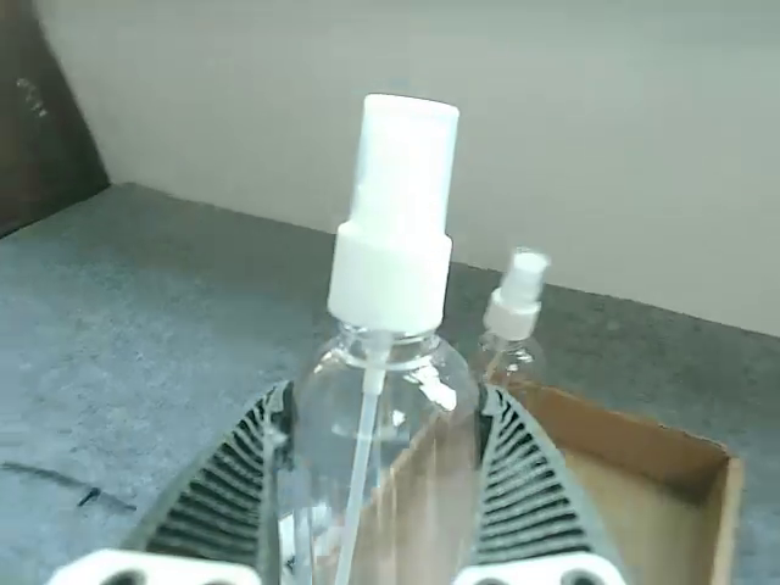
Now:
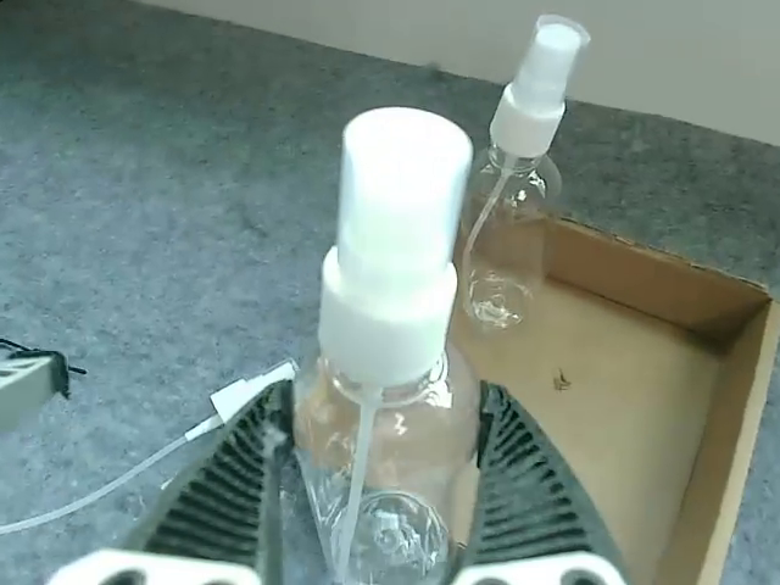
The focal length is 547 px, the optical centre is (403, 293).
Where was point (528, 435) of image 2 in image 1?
on the gripper
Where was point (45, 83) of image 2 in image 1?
[121, 262]
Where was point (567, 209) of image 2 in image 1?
[553, 378]
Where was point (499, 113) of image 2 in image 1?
[489, 309]
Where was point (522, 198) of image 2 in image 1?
[514, 369]
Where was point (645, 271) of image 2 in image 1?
[621, 431]
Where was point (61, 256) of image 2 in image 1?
[124, 408]
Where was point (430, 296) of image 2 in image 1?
moved
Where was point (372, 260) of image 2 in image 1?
moved
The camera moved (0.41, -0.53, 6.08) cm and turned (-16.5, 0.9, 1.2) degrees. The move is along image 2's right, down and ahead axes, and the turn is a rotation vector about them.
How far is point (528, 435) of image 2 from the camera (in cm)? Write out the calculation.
Same point in image 1: it moves with the camera, so can't triangulate
Depth ≈ 10.4 cm
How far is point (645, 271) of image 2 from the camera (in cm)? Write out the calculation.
Same point in image 1: (621, 431)
Lens distortion: small
Without the rotation = (621, 431) rotated by (16.5, -0.9, -1.2) degrees = (606, 266)
Shift in x = 606 - 645 = -39 px
Pixels from centre = 606 - 403 = 203 px
Depth = (focal length · move right - pixels from centre · move ahead) / shift = (547 · 0.41 - 203 · 6.08) / (-39) = (224.27 - 1234.24) / (-39) = -1009.97 / (-39) = 25.9 cm
